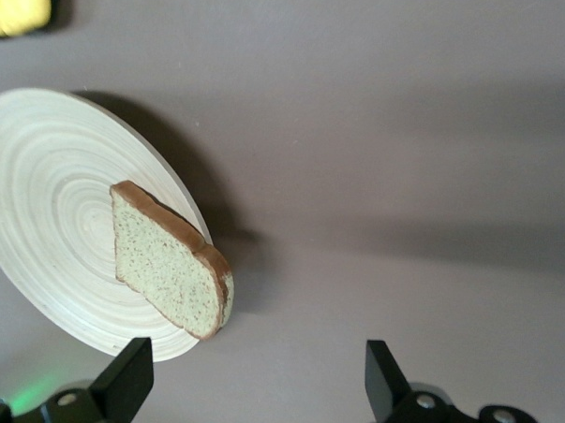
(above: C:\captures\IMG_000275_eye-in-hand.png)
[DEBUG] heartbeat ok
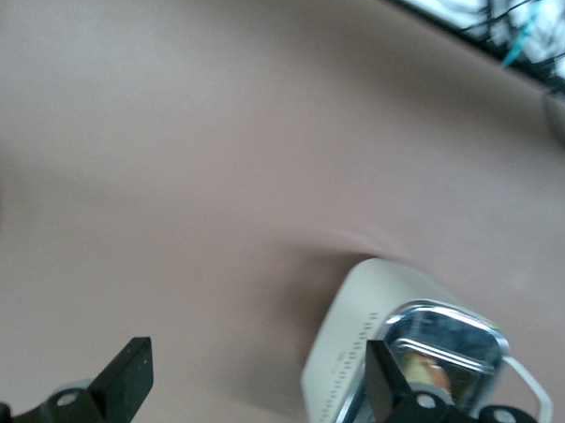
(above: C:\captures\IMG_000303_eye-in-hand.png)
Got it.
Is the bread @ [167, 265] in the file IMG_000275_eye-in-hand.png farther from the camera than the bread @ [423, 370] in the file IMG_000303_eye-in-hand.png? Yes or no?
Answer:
No
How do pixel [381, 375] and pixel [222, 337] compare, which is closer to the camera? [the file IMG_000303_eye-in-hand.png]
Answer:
Pixel [381, 375]
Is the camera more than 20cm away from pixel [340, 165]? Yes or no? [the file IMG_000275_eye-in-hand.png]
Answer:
Yes
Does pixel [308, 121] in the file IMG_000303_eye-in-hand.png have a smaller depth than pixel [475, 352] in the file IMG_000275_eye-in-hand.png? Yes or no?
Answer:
No
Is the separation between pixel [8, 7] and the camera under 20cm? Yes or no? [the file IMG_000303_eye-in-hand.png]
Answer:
No
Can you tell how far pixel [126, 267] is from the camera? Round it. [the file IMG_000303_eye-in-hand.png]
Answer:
About 52cm
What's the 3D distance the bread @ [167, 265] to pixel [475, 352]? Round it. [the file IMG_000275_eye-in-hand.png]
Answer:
About 27cm
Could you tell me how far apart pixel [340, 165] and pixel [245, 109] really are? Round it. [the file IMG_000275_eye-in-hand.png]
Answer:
About 9cm
